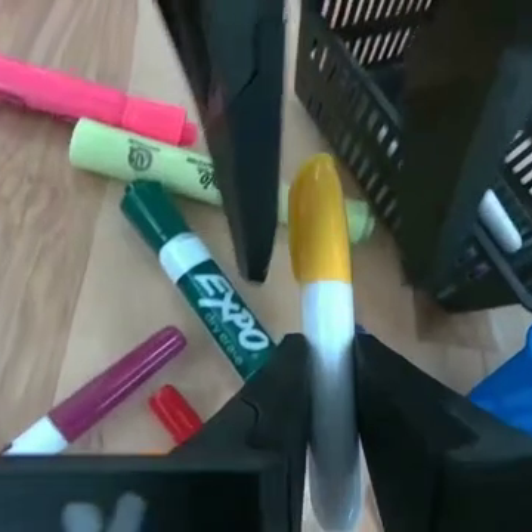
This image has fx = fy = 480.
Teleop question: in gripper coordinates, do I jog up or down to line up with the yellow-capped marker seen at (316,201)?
The gripper should go up.

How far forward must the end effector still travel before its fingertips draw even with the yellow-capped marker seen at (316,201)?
1.4 cm ahead.

